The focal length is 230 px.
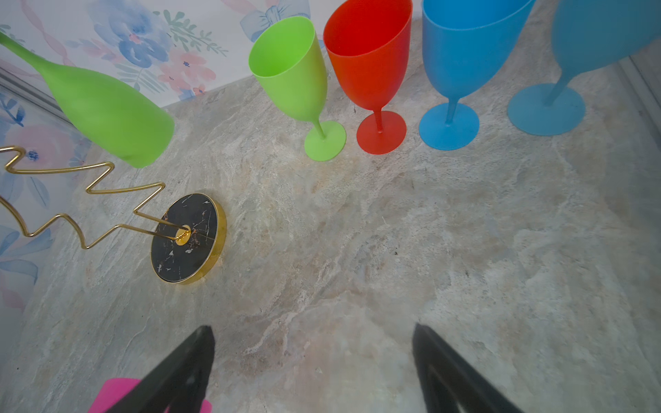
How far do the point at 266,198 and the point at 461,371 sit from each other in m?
0.36

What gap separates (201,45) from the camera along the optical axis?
1.651 feet

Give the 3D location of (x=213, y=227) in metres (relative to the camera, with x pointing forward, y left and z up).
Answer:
(0.395, 0.169, -0.034)

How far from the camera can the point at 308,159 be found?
398 mm

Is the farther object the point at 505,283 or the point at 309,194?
the point at 309,194

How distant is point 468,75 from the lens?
214mm

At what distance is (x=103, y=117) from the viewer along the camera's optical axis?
0.25 m

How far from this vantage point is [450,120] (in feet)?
1.05

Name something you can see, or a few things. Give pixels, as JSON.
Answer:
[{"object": "gold wire wine glass rack", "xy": [186, 240]}, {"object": "green glass", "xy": [107, 104]}]

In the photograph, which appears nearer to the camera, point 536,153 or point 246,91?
point 536,153

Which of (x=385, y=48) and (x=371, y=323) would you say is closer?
(x=385, y=48)

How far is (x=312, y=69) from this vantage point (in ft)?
0.82

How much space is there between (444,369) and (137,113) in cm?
35.3

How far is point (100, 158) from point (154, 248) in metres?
0.43

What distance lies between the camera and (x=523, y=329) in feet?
0.77

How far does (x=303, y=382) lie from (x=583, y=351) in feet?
0.93

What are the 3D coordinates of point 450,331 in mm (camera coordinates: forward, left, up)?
(253, -151, -129)

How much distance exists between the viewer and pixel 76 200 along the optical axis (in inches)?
24.53
